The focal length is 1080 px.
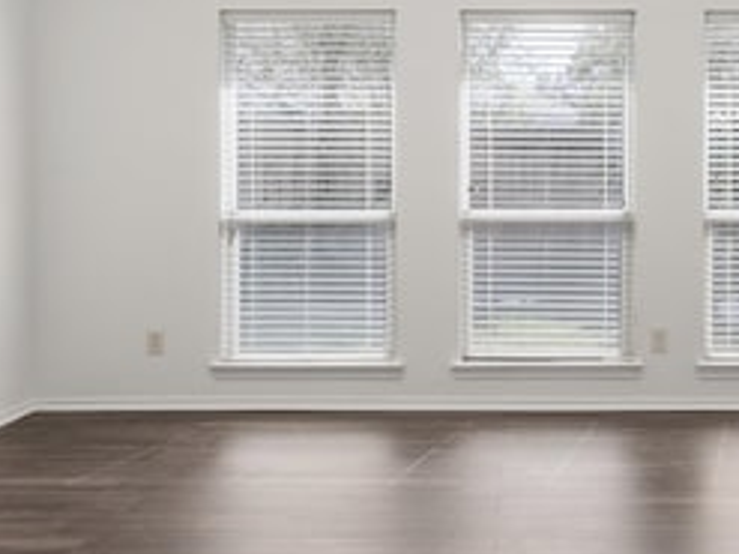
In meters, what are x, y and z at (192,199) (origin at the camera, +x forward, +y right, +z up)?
(5.73, -0.88, 0.41)

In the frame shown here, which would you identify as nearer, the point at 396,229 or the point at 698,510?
the point at 698,510

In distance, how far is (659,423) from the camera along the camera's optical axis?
5.12m

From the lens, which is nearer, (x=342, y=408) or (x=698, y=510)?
(x=698, y=510)

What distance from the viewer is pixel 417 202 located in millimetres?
5538

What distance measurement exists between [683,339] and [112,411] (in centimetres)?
293

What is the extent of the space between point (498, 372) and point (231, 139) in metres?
1.83

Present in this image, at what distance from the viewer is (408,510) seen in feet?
12.5

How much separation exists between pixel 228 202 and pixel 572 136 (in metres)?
1.81

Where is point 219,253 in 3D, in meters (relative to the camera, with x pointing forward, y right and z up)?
(5.74, -0.74, 0.13)

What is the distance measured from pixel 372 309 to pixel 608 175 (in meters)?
1.41

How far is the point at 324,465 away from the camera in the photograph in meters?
4.52

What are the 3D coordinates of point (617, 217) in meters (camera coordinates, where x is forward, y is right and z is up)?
(5.40, 1.27, 0.30)

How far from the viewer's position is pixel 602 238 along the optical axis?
5450 millimetres

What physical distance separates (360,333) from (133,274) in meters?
1.19

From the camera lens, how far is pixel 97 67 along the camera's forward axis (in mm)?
5770

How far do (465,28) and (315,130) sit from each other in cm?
94

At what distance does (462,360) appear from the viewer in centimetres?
557

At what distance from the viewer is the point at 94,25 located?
18.9ft

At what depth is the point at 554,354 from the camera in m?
5.52

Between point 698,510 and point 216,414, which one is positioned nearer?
point 698,510
